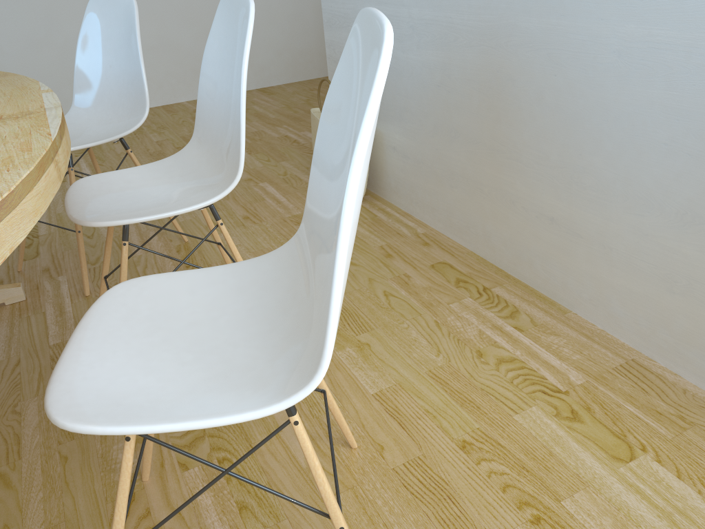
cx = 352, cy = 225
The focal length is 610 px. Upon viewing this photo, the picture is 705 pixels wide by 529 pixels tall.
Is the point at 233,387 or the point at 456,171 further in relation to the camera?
the point at 456,171

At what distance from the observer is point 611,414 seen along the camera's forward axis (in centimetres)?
133

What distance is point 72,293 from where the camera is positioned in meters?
2.04

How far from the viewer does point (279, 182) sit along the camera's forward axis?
9.37ft

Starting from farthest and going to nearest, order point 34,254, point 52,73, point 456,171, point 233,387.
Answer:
point 52,73, point 34,254, point 456,171, point 233,387

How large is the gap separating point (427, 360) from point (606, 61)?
83cm

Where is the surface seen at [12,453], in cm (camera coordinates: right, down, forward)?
(-77, 51, 137)

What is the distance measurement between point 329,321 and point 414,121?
5.26ft

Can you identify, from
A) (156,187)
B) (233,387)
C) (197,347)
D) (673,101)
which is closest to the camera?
(233,387)

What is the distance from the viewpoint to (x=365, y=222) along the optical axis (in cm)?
237

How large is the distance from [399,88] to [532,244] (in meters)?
0.80

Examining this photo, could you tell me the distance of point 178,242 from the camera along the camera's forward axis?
2334mm

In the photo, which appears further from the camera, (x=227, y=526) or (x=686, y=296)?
(x=686, y=296)

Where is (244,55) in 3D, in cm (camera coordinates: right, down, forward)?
(-24, -38, 135)

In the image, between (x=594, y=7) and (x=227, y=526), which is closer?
(x=227, y=526)

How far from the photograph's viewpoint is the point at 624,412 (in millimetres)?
1337

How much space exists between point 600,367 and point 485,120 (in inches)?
30.5

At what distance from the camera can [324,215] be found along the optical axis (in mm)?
971

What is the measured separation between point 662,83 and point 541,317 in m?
0.70

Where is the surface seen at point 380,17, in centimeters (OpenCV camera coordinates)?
(3, -24, 70)

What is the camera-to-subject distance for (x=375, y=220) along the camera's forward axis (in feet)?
7.81

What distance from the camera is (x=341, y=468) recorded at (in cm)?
126

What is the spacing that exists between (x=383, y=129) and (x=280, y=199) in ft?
1.86
